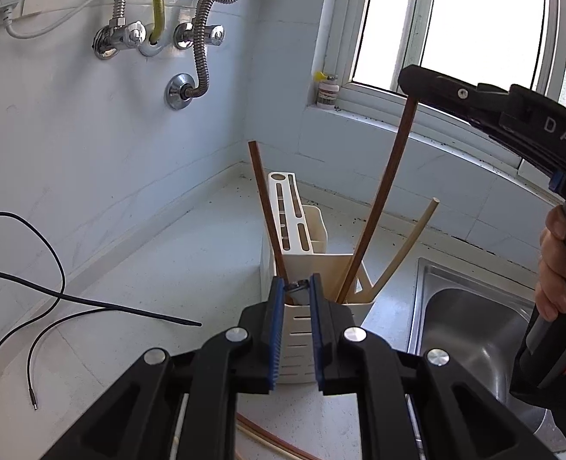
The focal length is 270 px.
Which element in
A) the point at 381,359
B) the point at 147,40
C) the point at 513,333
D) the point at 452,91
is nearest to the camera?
the point at 381,359

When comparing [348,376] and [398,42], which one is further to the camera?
[398,42]

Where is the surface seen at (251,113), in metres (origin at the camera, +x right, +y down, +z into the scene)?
(-0.080, -0.279, 0.593)

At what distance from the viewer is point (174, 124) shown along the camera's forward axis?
41.4cm

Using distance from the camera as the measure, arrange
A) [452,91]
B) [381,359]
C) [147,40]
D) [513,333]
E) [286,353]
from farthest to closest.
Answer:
[513,333], [147,40], [286,353], [452,91], [381,359]

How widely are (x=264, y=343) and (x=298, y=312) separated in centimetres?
11.4

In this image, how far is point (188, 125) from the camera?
0.45m

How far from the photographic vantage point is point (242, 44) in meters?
0.46

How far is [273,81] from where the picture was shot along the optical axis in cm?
52.6

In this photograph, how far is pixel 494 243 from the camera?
18.49 inches

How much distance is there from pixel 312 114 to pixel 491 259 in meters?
0.54

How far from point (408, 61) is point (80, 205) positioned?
2.273 feet

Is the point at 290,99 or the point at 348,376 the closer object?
the point at 348,376

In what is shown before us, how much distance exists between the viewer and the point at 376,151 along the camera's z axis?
51.0cm

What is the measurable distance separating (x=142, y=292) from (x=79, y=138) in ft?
0.80

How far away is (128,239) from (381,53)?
25.57 inches

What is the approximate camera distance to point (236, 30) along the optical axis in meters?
0.42

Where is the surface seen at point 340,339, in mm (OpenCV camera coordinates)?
(17, 33, 73)

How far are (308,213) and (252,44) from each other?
1.384 ft

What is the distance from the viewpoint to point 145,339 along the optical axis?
298 millimetres

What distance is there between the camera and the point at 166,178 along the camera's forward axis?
454 millimetres

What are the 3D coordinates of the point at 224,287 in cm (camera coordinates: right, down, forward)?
(-9.0, 8.8, 39.2)

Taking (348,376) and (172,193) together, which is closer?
(348,376)
